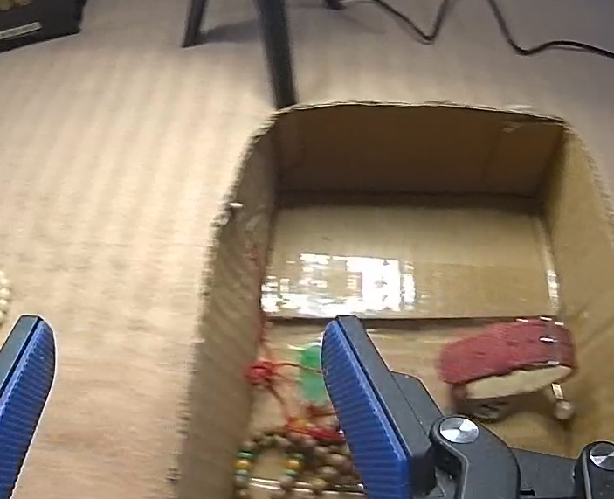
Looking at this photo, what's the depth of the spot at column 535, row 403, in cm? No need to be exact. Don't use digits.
Twenty-four centimetres
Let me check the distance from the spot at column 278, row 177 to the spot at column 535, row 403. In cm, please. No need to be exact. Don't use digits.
Eighteen centimetres
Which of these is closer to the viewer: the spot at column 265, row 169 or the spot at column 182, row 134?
The spot at column 265, row 169
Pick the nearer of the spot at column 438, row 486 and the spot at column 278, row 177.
The spot at column 438, row 486
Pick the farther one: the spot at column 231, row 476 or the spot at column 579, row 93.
The spot at column 579, row 93
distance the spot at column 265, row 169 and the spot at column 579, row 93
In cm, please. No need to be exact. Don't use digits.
Twenty-five centimetres
